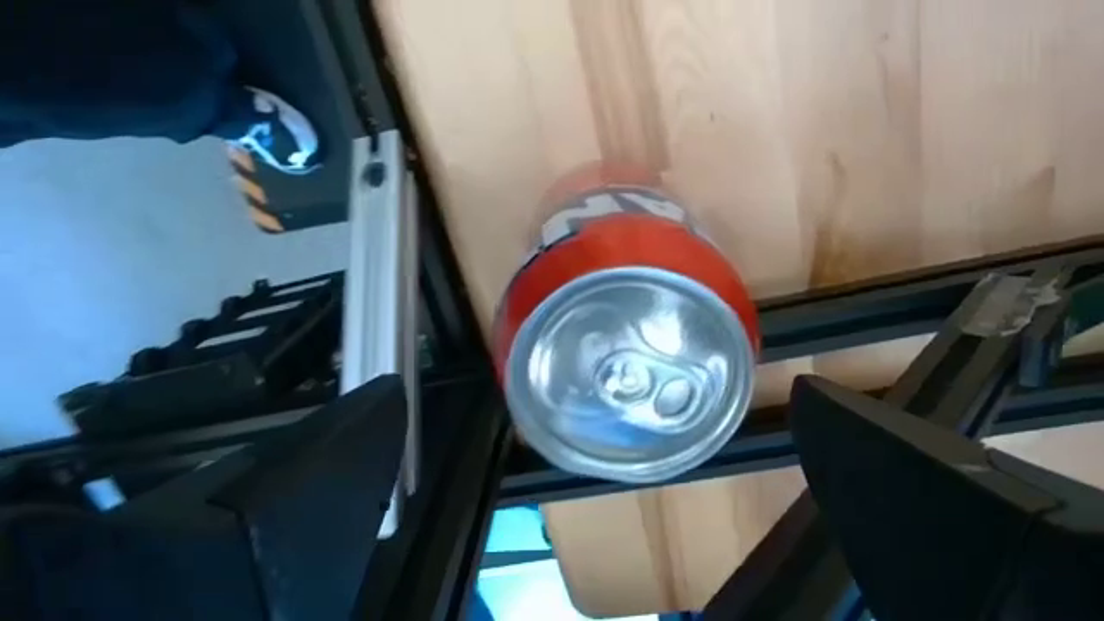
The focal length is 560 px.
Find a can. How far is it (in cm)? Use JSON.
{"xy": [627, 326], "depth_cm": 12.0}
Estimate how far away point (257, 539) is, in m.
0.062
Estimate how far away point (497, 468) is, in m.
0.210
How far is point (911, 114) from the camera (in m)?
0.207
